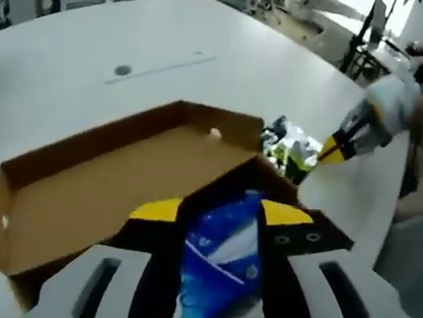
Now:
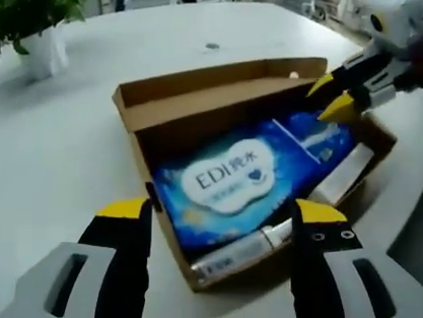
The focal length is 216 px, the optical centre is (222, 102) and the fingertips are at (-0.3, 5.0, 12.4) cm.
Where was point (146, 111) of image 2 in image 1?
[32, 199]
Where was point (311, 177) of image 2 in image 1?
[229, 303]
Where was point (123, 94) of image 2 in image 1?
[7, 174]
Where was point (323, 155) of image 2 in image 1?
[247, 274]
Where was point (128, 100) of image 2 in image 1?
[14, 179]
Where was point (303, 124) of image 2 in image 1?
[217, 226]
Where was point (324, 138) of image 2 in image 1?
[247, 252]
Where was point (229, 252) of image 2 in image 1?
out of view
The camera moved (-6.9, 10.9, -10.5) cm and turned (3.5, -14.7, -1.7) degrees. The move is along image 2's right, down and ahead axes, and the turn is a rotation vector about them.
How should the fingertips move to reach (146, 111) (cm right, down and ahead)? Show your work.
Same point in image 1: (32, 199)
Lens distortion: too large to triangulate
Depth ≈ 27.9 cm
Right of the camera ≈ -10.2 cm
Down from the camera ≈ 1.2 cm
Offset = (right, down, depth) - fingertips = (-10.2, 1.2, 27.9) - (-0.3, 5.0, 12.4) = (-9.9, -3.8, 15.5) cm
Between the fingers? no
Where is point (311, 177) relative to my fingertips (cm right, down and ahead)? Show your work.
Same point in image 1: (229, 303)
Lens distortion: too large to triangulate
Depth ≈ 22.5 cm
Right of the camera ≈ 10.5 cm
Down from the camera ≈ 8.7 cm
Offset = (right, down, depth) - fingertips = (10.5, 8.7, 22.5) - (-0.3, 5.0, 12.4) = (10.8, 3.7, 10.1) cm
Between the fingers? no
